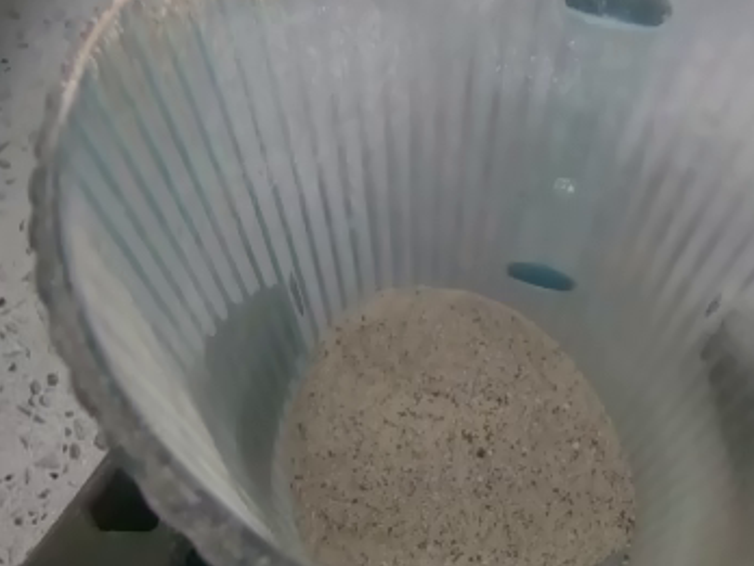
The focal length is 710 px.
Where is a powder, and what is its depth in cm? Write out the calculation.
Pixel: (460, 478)
Opposite edges: (299, 388), (628, 539)
Size in pixels = sqrt((628 - 299)**2 + (539 - 388)**2) = 362 px
Real size ~ 7.9 cm
Distance from the camera = focal length * real size / size in pixels = 710 * 7.9 / 362 = 15.5 cm
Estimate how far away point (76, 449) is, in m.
0.152
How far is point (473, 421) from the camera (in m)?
0.158
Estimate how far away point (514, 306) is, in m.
0.165
